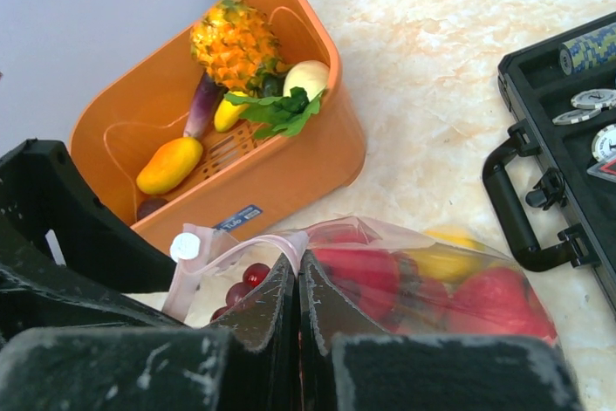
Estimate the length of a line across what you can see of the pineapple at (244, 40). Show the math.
Actual span ~ 9.6 cm
Endpoints: (206, 73), (267, 21)
Apparent span = sqrt((267 - 206)**2 + (73 - 21)**2) = 80 px
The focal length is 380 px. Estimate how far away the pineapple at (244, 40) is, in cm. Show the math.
Depth = focal length * actual span / apparent span = 380 * 9.6 / 80 = 45.6 cm
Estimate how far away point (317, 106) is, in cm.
32.9
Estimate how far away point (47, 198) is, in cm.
20.3
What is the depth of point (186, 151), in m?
0.585
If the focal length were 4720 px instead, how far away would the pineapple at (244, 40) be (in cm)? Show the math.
Depth = focal length * actual span / apparent span = 4720 * 9.6 / 80 = 566.4 cm
